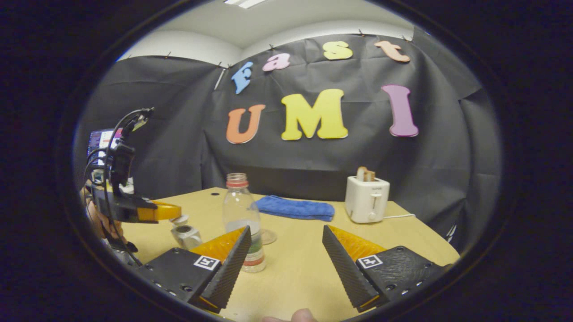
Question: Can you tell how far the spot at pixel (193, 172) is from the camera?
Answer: 107.4 cm or so.

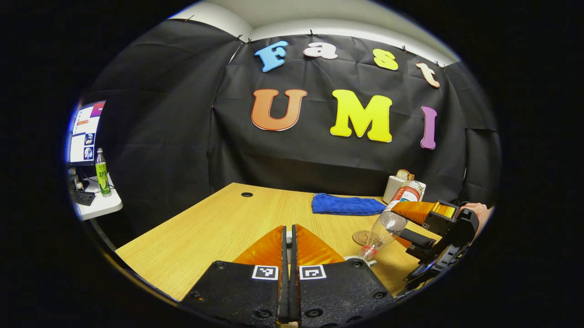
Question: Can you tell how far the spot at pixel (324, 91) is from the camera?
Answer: 68.0 cm or so.

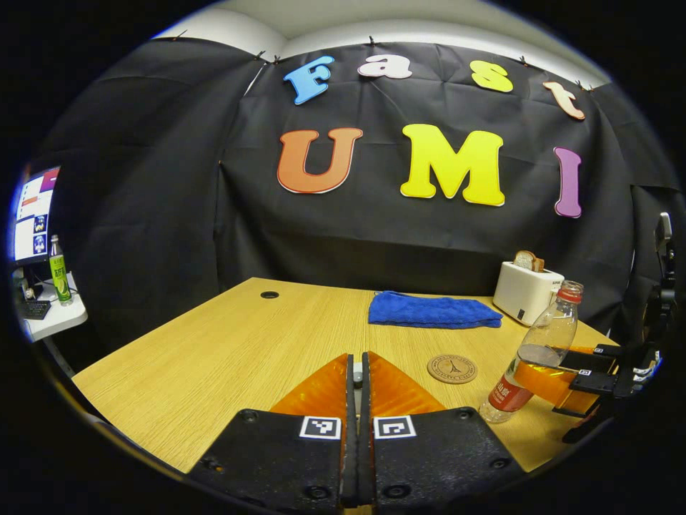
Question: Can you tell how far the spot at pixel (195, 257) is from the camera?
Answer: 73.4 cm or so.

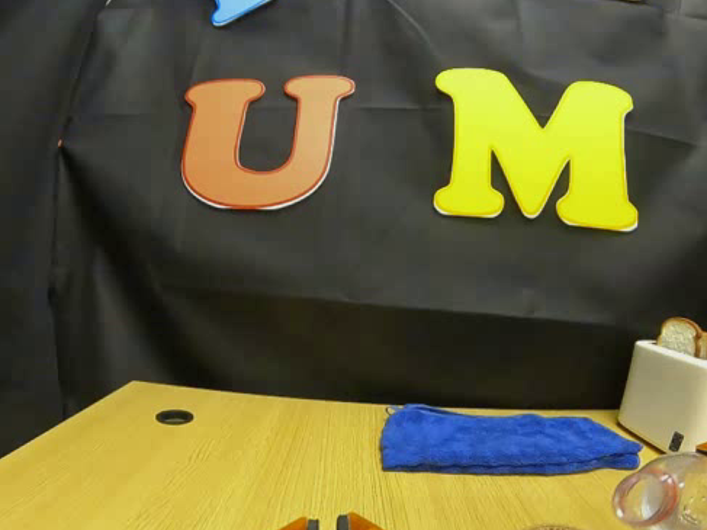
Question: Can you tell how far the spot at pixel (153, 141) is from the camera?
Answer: 77.6 cm or so.

